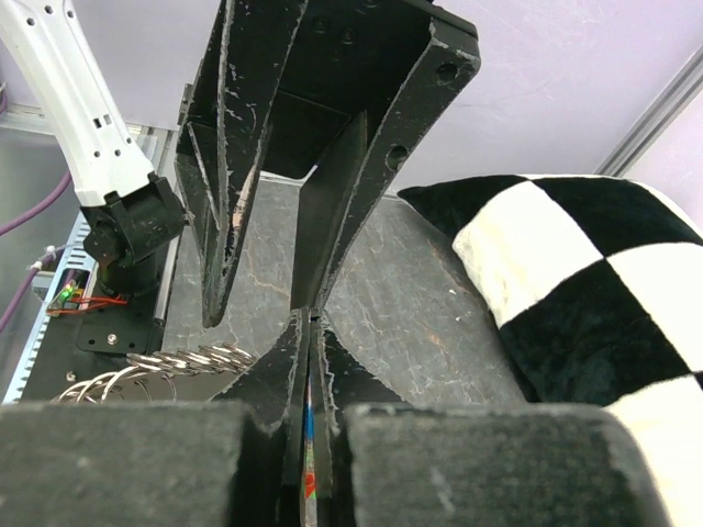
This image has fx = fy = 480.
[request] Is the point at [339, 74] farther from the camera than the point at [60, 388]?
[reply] no
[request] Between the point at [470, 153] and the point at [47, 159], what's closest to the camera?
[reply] the point at [47, 159]
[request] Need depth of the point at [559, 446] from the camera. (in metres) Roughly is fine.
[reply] 0.03 meters
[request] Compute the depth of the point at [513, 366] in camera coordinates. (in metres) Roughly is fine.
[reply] 0.63 meters
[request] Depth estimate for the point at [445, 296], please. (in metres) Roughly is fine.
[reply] 0.68 meters
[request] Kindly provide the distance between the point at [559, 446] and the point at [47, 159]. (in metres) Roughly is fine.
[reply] 0.75 meters
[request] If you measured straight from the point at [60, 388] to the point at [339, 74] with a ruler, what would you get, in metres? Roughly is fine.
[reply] 0.43 meters
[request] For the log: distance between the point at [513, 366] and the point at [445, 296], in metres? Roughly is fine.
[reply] 0.13 meters
